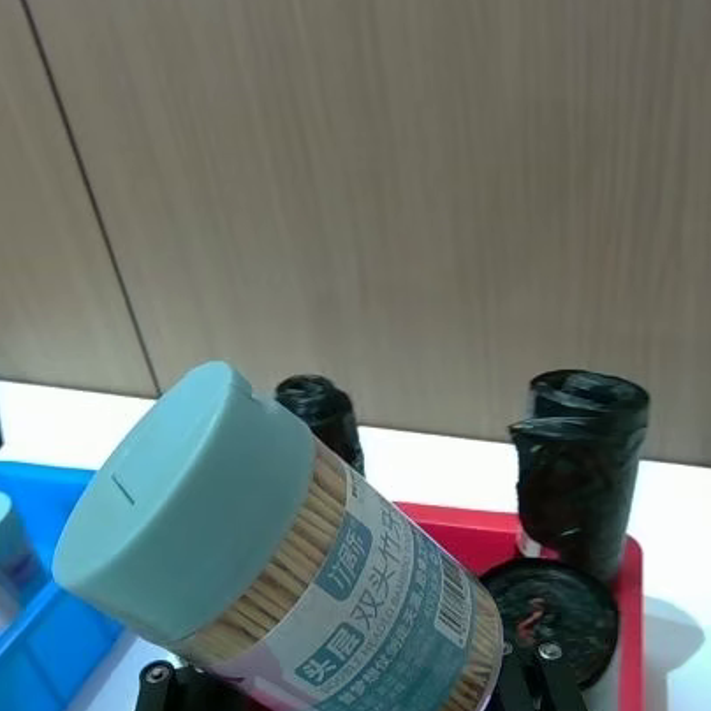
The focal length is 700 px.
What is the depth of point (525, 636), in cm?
18.2
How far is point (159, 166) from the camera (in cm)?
52.3
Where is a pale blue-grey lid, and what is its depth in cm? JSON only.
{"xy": [185, 513], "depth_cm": 9.7}
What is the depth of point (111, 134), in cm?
52.7
